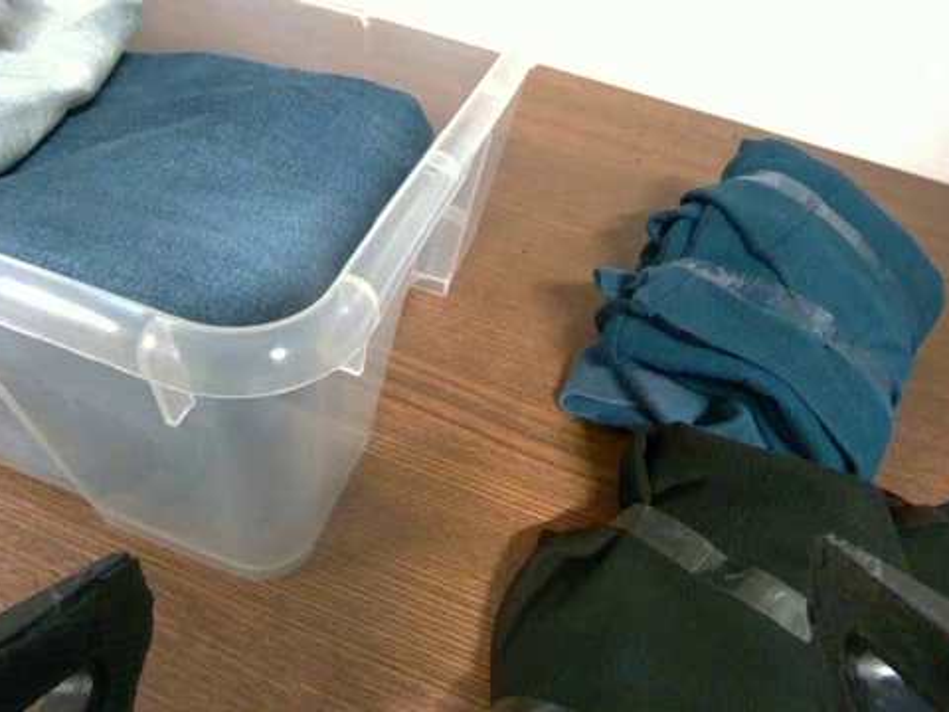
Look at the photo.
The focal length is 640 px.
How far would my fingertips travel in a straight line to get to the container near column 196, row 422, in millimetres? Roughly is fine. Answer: 87 millimetres.
